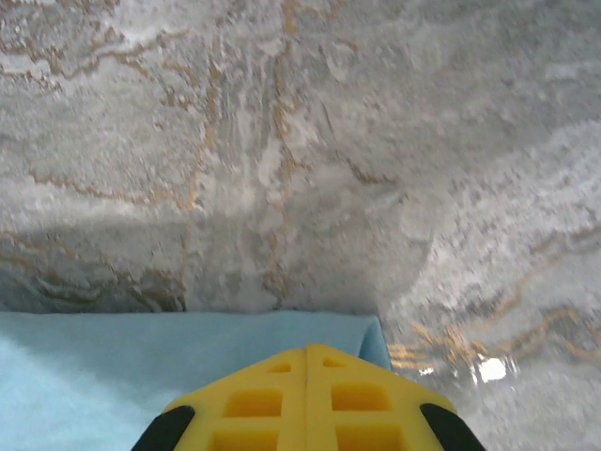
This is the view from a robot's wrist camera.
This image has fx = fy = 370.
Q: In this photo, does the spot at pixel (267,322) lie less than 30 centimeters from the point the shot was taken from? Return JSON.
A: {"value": true}
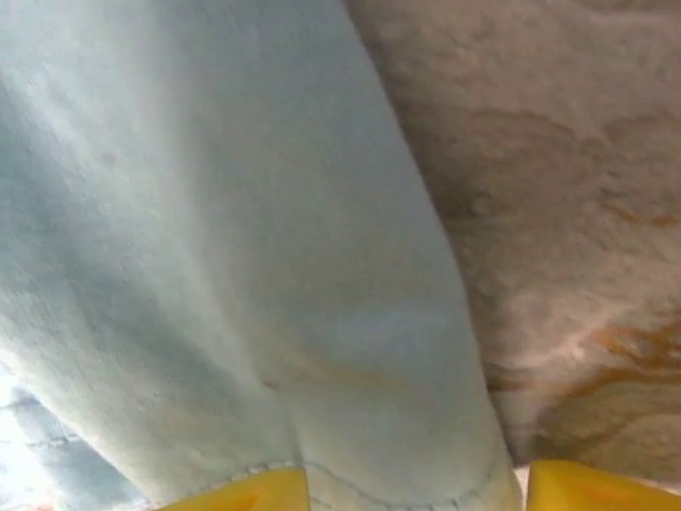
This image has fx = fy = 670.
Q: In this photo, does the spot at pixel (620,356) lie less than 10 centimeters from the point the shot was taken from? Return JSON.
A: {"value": true}
